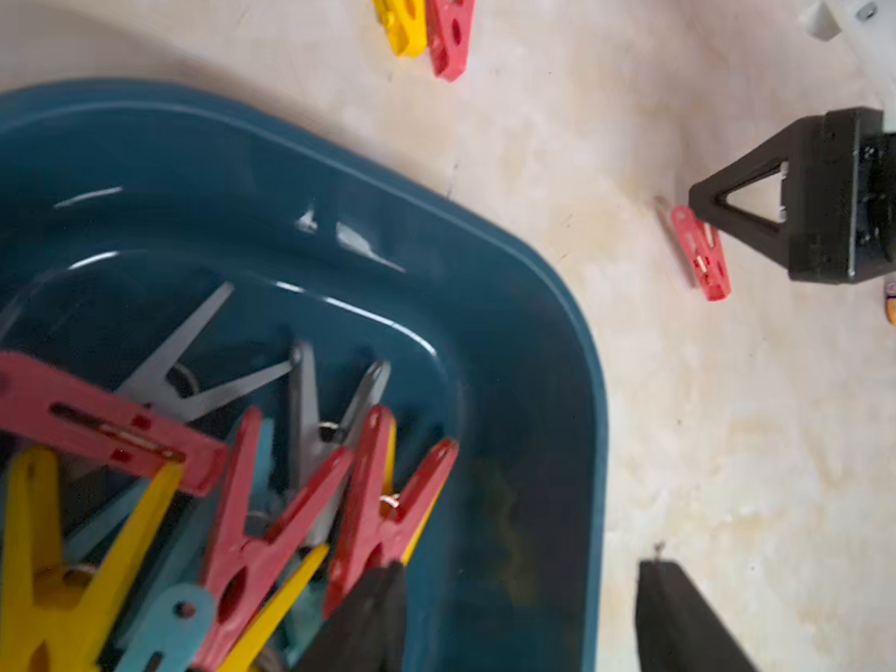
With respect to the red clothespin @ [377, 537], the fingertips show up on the right side of the frame.
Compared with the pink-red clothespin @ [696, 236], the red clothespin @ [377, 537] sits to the left in the photo.
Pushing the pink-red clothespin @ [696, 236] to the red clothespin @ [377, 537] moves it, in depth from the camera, closer
